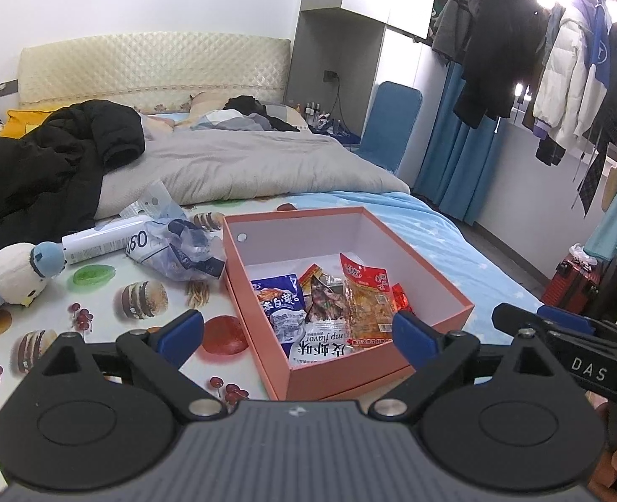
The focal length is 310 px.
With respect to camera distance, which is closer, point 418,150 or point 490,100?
point 490,100

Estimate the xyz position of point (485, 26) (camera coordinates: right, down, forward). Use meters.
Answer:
(0.785, -0.966, 0.943)

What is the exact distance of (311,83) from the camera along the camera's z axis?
2.020 metres

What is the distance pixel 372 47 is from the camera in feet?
5.568

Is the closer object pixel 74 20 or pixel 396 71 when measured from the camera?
pixel 74 20

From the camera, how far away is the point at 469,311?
417 mm

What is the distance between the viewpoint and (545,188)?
66.71 inches

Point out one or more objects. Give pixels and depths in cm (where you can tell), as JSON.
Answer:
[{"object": "black jacket", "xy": [38, 170], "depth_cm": 50.3}, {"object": "salmon-pink open box", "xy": [438, 279], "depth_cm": 48.5}, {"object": "plush penguin", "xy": [5, 275]}, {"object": "crumpled clear plastic bag", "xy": [177, 246]}, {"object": "white tube", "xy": [102, 241], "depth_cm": 52.5}]

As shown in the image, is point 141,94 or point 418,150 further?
point 418,150

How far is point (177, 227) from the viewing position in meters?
0.525

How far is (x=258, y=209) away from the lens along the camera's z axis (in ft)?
2.694

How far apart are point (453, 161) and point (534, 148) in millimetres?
679

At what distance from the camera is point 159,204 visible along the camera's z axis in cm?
65.1

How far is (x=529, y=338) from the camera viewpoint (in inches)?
3.29

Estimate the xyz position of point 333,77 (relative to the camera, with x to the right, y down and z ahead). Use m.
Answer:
(0.191, -1.251, 2.025)

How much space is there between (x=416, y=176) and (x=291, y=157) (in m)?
1.827

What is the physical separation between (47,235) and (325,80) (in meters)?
2.079

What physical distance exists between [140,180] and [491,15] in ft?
4.968
